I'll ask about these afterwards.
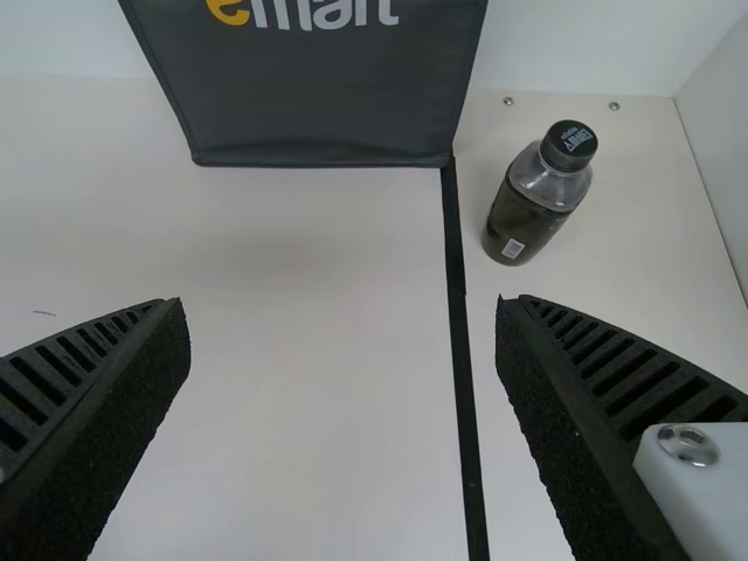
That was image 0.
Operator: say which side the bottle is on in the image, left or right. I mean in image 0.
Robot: Right.
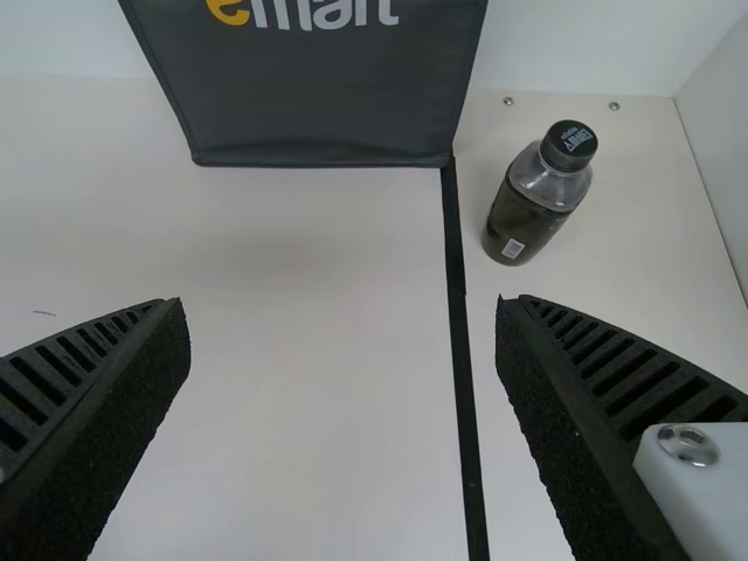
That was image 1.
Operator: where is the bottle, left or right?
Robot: Right.
